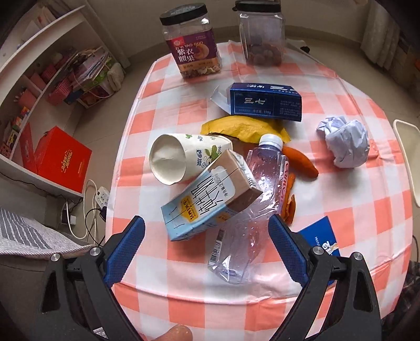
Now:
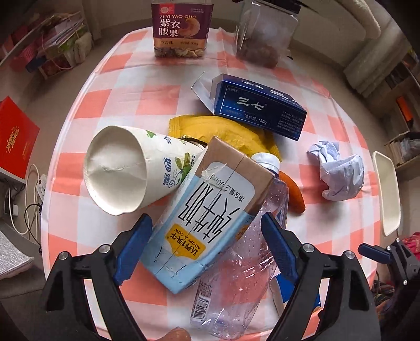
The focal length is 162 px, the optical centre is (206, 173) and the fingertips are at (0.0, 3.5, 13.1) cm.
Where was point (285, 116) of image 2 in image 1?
[284, 104]
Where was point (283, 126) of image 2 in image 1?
[284, 112]
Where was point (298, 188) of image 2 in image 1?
[310, 160]
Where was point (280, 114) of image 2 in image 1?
[279, 104]
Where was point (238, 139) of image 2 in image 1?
[250, 128]
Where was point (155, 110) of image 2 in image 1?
[191, 119]
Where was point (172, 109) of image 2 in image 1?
[203, 117]
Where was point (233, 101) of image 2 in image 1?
[242, 102]
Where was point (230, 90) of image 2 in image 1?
[237, 95]
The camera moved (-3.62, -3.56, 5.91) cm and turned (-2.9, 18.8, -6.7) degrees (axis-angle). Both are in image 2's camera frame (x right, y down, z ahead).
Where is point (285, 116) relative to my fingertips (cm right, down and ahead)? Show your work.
Same point in image 1: (284, 104)
Lens distortion: too large to triangulate
Depth ~ 16.2 cm
Right of the camera ~ 9.1 cm
Down from the camera ~ -6.6 cm
Offset = (right, down, depth) - fingertips = (9.1, -6.6, 16.2) - (0.0, 3.5, 13.1) = (9.1, -10.1, 3.1) cm
Between the fingers? no
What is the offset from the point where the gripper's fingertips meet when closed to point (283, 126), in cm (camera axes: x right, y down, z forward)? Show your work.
Same point in image 1: (284, 112)
Lens distortion: too large to triangulate
Depth ~ 16.9 cm
Right of the camera ~ 8.9 cm
Down from the camera ~ -5.5 cm
Offset = (right, down, depth) - fingertips = (8.9, -5.5, 16.9) - (0.0, 3.5, 13.1) = (8.9, -9.0, 3.8) cm
Between the fingers? no
